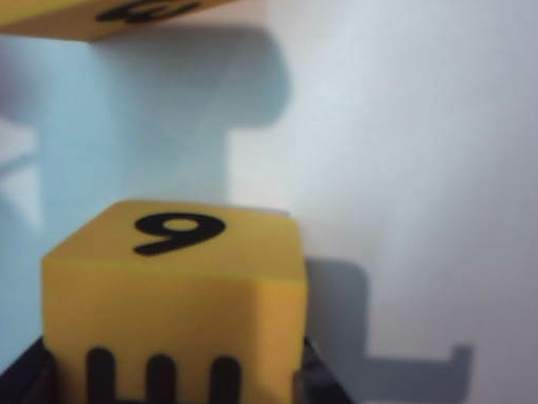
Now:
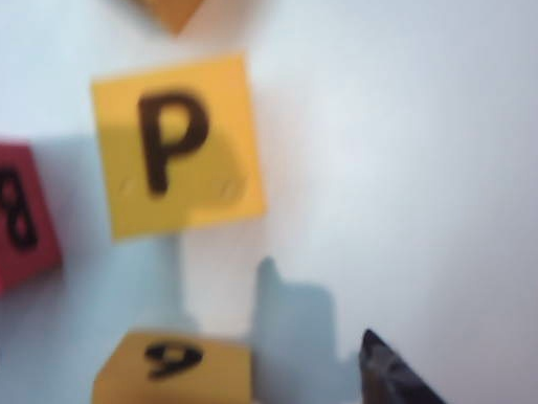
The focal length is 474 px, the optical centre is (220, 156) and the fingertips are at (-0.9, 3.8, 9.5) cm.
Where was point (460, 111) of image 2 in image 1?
out of view
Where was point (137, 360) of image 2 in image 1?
[125, 231]
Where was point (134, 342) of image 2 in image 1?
[122, 211]
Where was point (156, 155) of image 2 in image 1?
out of view
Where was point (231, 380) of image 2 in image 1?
[272, 253]
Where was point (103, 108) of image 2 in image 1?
out of view
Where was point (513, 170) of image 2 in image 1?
out of view
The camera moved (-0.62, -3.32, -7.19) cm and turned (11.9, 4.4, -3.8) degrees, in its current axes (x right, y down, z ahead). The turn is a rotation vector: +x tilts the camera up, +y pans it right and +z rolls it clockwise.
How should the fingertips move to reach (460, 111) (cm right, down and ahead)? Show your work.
In image 1: out of view, so can't triangulate
Depth ≈ 19.2 cm
Right of the camera = (x − centre x) × depth / focal length = (460 − 220) × 19.2 / 474 = 9.7 cm
Down from the camera = (y − centre y) × depth / focal length = (111 − 156) × 19.2 / 474 = -1.8 cm
Offset = (right, down, depth) − fingertips = (9.7, -1.8, 19.2) − (-0.9, 3.8, 9.5) = (10.6, -5.6, 9.7) cm
If I closed now, would that point be between the fingertips? no
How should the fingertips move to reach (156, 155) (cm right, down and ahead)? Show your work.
In image 1: out of view, so can't triangulate
Depth ≈ 14.9 cm
Right of the camera = (x − centre x) × depth / focal length = (156 − 220) × 14.9 / 474 = -2.0 cm
Down from the camera = (y − centre y) × depth / focal length = (155 − 156) × 14.9 / 474 = 0.0 cm
Offset = (right, down, depth) − fingertips = (-2.0, 0.0, 14.9) − (-0.9, 3.8, 9.5) = (-1.1, -3.8, 5.4) cm
If I closed now, would that point be between the fingertips? no
